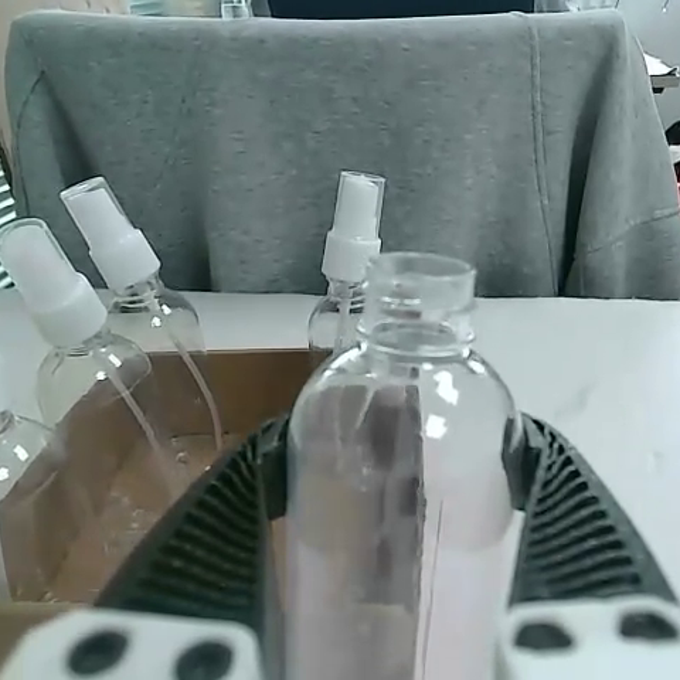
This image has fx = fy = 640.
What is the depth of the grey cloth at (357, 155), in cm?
51.1
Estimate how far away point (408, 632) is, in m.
0.127
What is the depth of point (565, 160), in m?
0.478
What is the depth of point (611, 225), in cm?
50.0
